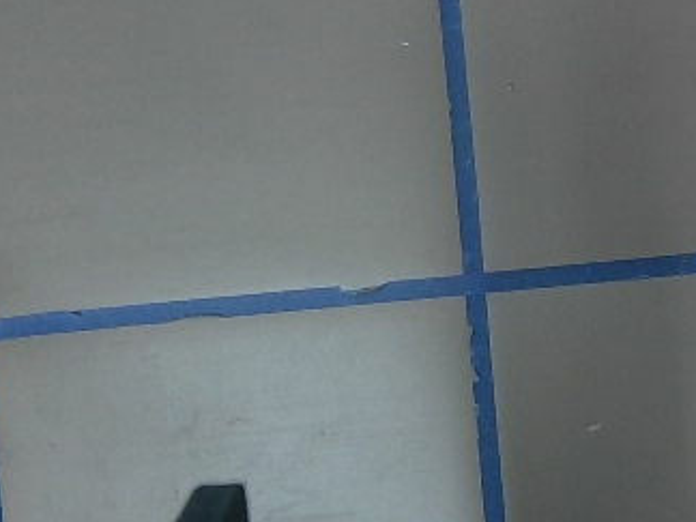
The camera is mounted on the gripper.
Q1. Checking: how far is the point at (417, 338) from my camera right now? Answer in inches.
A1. 18.8 in

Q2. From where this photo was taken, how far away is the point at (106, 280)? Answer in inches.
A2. 19.5 in

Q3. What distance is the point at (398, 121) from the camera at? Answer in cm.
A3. 47.3 cm

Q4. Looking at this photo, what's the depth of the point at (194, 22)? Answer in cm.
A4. 48.3 cm

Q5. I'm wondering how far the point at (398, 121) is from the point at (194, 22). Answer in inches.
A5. 4.2 in

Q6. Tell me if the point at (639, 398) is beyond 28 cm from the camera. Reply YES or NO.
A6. YES

